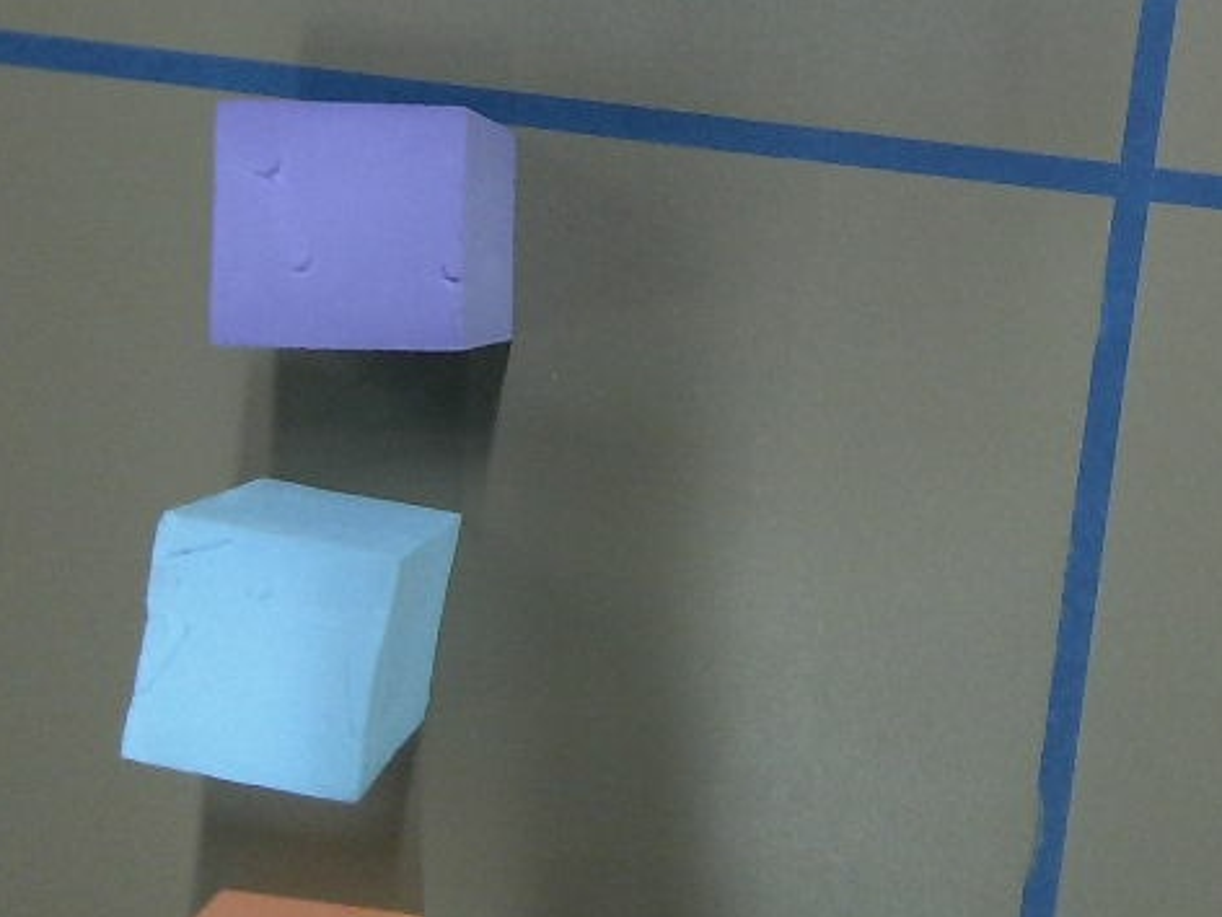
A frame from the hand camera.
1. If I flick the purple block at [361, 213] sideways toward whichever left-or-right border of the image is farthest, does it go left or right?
right
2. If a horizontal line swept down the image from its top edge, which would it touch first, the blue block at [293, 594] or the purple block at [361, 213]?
the purple block
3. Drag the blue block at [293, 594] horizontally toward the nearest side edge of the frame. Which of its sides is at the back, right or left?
right
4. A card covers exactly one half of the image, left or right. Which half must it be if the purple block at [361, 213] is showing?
right
